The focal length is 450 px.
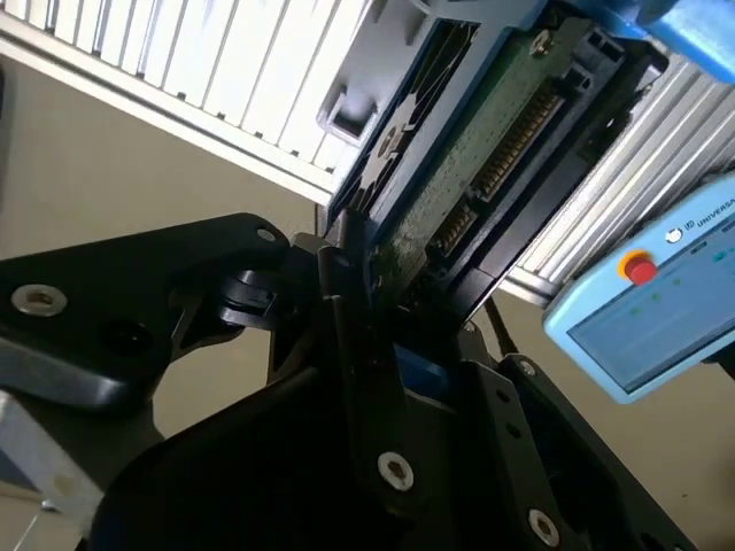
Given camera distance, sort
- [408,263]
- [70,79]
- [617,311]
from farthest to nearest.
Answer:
[617,311]
[70,79]
[408,263]

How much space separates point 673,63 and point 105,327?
1.688 feet

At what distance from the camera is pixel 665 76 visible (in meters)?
0.419

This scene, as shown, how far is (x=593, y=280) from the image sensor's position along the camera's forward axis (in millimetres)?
494

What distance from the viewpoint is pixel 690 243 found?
470 millimetres

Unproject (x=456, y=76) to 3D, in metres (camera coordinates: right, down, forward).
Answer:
(0.024, -0.055, 0.121)

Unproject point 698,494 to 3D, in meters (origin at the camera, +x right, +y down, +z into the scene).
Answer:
(1.571, 1.022, 2.138)

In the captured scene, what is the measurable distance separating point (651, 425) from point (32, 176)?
94.67 inches

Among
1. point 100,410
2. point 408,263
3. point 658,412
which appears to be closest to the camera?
point 100,410

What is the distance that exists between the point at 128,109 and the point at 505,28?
1.396ft

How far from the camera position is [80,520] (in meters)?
0.057

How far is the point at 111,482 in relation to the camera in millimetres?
55

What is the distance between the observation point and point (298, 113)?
1.407ft

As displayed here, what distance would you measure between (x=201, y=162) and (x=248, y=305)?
1298 mm

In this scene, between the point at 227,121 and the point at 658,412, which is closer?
the point at 227,121

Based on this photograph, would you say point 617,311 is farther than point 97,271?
Yes

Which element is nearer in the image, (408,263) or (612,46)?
(612,46)

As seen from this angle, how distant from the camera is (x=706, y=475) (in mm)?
2064

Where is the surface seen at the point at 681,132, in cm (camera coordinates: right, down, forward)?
(31.1, -14.6, 44.6)

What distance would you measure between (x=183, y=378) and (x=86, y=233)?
24.13 inches

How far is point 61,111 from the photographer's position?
47.12 inches

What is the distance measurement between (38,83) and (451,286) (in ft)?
4.776

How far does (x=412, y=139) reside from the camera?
0.450ft
